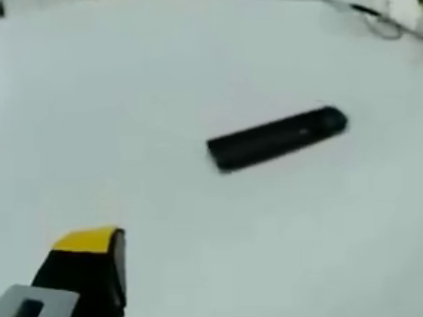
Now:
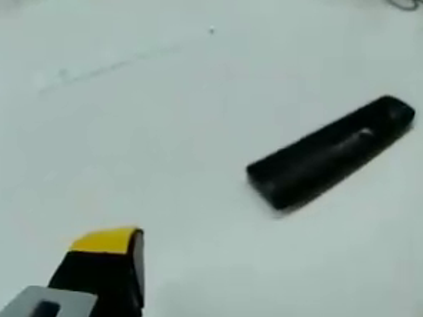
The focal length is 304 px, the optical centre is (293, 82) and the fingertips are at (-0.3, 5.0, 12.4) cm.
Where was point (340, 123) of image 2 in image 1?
[285, 121]
